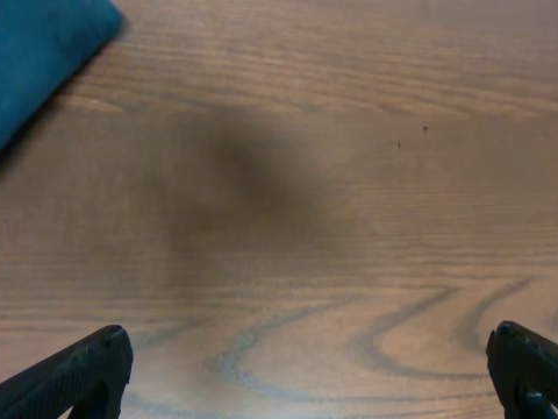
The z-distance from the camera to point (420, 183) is 356 millimeters.
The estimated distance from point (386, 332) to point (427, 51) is 307 millimeters.
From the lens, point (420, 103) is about 386 millimeters away.
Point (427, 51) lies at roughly 410 millimeters from the camera.
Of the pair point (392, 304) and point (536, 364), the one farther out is point (392, 304).
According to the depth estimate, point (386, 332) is 308 millimeters from the camera.
